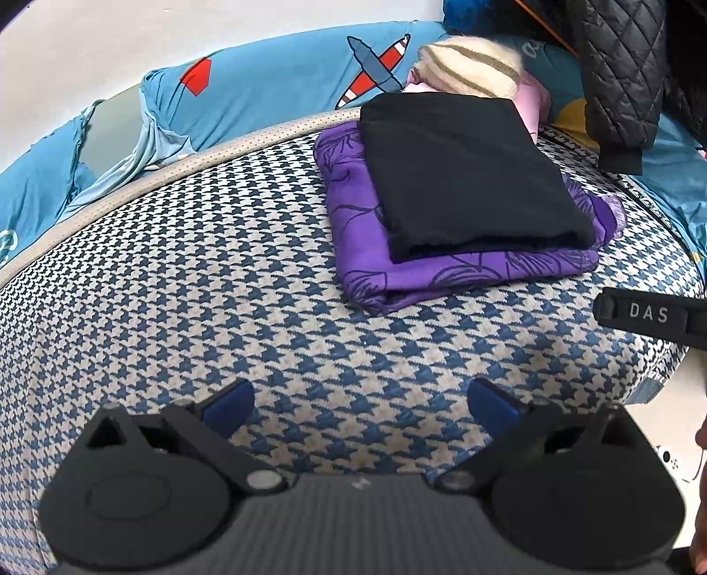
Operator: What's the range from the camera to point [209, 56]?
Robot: 37.3 cm
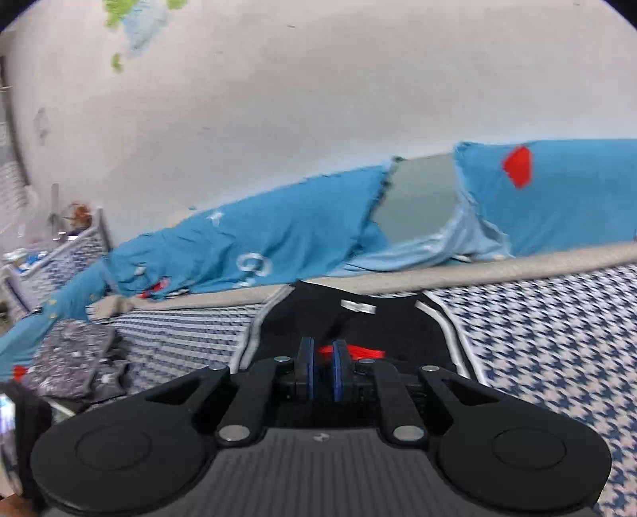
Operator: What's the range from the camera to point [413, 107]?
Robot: 40.6 cm
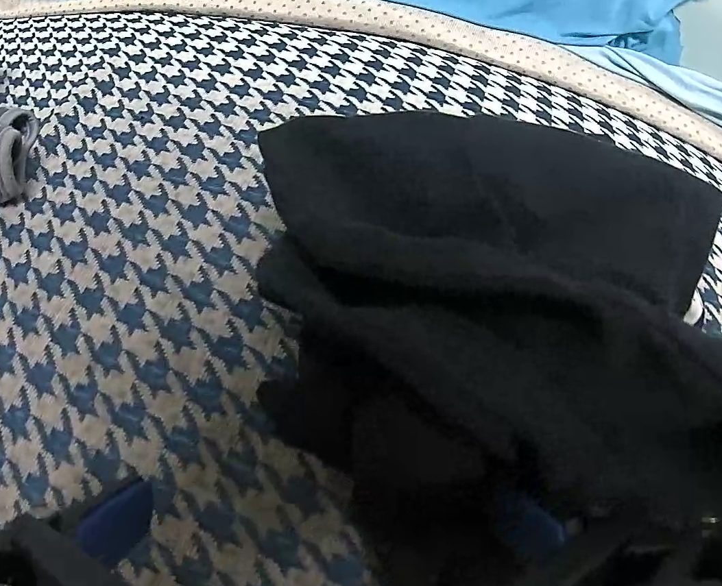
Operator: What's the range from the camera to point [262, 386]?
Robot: 19.6 cm
